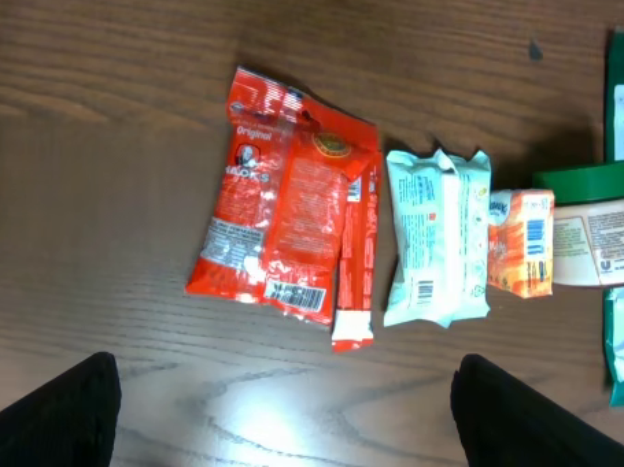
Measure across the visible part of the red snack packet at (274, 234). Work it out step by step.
Physical size ≈ 14.5 cm
Endpoints: (259, 303), (304, 107)
Size in pixels = √((304 − 259)² + (303 − 107)²) = 201 px
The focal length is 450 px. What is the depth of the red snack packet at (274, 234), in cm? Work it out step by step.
Distance = focal length × physical size / size in pixels = 450 × 14.5 / 201 = 32.5 cm
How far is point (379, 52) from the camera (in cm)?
34.1
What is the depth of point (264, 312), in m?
0.347
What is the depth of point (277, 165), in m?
0.304
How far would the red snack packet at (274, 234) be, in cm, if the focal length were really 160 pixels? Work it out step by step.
Distance = focal length × physical size / size in pixels = 160 × 14.5 / 201 = 11.5 cm
